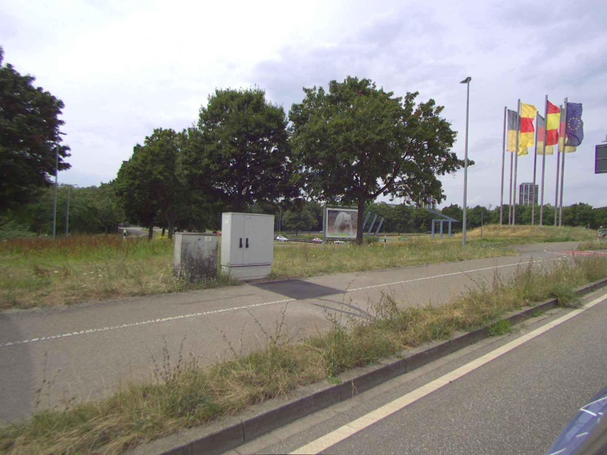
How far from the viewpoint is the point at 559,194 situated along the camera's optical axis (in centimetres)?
6031

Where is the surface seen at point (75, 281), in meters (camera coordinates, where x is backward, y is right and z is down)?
(-6.78, -4.20, 0.97)

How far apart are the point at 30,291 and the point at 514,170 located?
233ft

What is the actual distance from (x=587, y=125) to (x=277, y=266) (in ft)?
206

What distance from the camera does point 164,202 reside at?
39.9 meters

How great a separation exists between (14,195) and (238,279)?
95.7 feet

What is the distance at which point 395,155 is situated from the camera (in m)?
24.3

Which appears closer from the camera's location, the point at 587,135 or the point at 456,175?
the point at 456,175

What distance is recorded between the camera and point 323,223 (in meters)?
66.0

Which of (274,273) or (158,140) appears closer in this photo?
(274,273)

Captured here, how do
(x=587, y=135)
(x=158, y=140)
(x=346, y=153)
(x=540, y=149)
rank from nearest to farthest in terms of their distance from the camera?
(x=346, y=153), (x=158, y=140), (x=587, y=135), (x=540, y=149)

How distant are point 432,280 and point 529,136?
193 feet

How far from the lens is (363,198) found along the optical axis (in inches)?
1234

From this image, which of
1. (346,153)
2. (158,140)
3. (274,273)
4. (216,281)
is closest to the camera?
(216,281)

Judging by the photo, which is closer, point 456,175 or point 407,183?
point 456,175

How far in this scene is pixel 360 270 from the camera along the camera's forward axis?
388 inches

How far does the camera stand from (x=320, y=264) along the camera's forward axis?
10.7 m

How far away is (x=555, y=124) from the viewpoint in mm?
55180

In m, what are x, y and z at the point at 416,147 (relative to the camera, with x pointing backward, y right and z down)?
(-33.47, 9.93, -6.77)

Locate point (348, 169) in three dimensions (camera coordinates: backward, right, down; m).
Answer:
(-28.75, 3.44, -4.25)

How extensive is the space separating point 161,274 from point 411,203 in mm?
28752

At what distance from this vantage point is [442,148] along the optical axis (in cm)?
2814

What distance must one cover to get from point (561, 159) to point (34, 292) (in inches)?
2802
